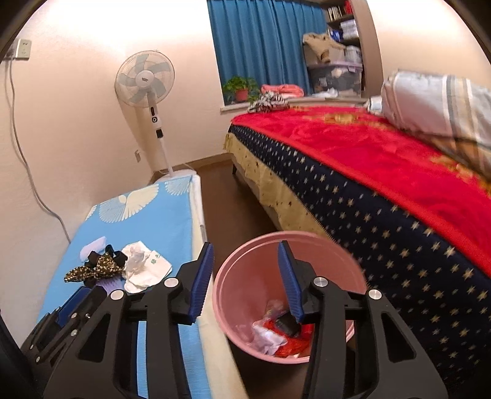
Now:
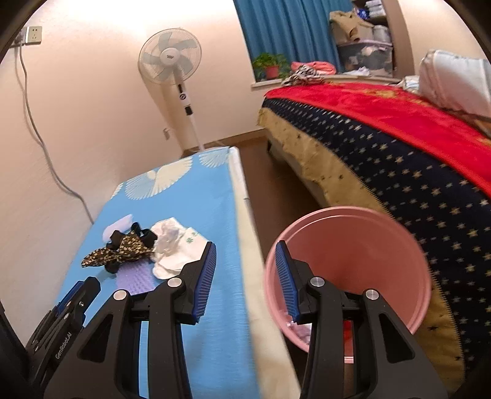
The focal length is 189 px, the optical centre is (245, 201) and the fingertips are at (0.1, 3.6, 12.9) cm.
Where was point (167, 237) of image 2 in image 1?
[135, 258]
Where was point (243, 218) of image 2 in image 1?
[198, 243]
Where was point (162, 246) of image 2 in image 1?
[131, 266]
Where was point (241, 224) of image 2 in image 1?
[195, 248]
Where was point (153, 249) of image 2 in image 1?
[124, 268]
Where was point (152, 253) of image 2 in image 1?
[123, 271]
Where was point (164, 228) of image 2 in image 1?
[132, 251]
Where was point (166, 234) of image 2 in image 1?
[134, 256]
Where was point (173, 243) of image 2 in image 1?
[139, 263]
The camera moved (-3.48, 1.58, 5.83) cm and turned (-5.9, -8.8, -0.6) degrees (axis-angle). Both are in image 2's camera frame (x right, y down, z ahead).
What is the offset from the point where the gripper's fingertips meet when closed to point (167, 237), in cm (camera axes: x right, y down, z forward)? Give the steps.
Same point in image 1: (135, 258)
Lens distortion: too large to triangulate
Depth by eye ≈ 25.5 cm
Right of the camera ≈ -11.3 cm
Down from the camera ≈ 5.3 cm
From the fingertips = (right, down, depth) - fingertips = (-11.3, 5.3, 25.5) - (0.1, 3.6, 12.9) = (-11.4, 1.7, 12.6) cm
Would closing now pinch that exact spot? no
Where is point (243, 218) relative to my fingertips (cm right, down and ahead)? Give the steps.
Same point in image 1: (198, 243)
Lens distortion: too large to triangulate
Depth by eye ≈ 31.9 cm
Right of the camera = (x - centre x) * depth / focal length = (243 - 245) * 31.9 / 189 = -0.3 cm
Down from the camera = (y - centre y) * depth / focal length = (218 - 201) * 31.9 / 189 = 2.9 cm
From the fingertips = (right, down, depth) - fingertips = (-0.3, 2.9, 31.9) - (0.1, 3.6, 12.9) = (-0.4, -0.7, 19.0) cm
Would closing now pinch that exact spot? no
